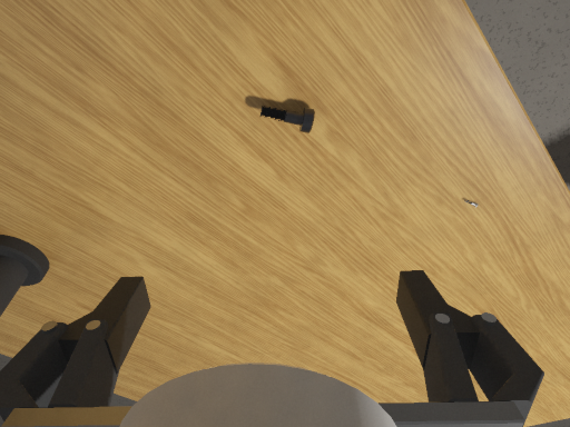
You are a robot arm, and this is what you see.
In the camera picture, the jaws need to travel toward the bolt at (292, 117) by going up.
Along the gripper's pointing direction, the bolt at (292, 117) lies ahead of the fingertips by 220 mm.
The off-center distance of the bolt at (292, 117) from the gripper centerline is 10 mm right.
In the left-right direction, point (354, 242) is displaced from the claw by 93 mm right.
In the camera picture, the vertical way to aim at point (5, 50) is up.
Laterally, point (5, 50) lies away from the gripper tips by 243 mm left.
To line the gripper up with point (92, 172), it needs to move 212 mm left.
